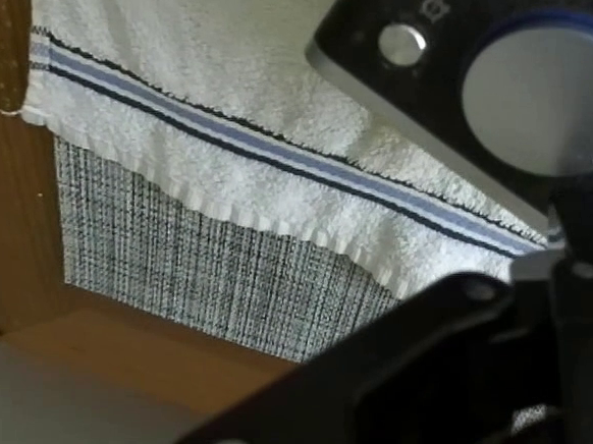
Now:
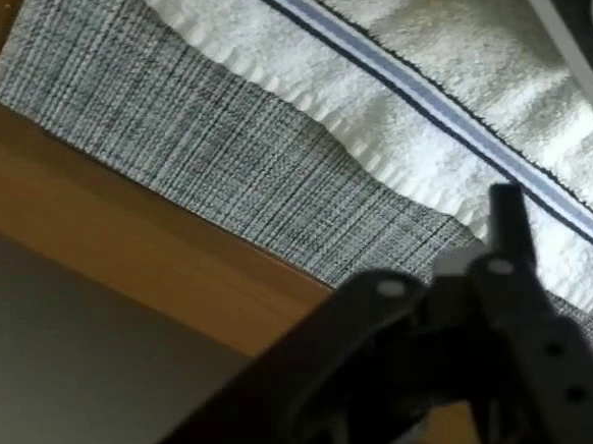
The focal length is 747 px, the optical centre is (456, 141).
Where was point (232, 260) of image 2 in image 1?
hidden
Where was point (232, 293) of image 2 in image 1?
hidden
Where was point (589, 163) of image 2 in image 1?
out of view
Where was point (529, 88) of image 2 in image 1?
hidden
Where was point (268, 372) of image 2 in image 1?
on the gripper
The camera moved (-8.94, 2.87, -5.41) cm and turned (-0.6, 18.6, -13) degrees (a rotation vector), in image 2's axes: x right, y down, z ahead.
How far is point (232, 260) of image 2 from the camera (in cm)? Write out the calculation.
In image 1: hidden, so can't triangulate
Estimated depth ≈ 38.1 cm
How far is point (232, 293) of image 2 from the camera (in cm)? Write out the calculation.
In image 1: hidden, so can't triangulate
Estimated depth ≈ 39.6 cm
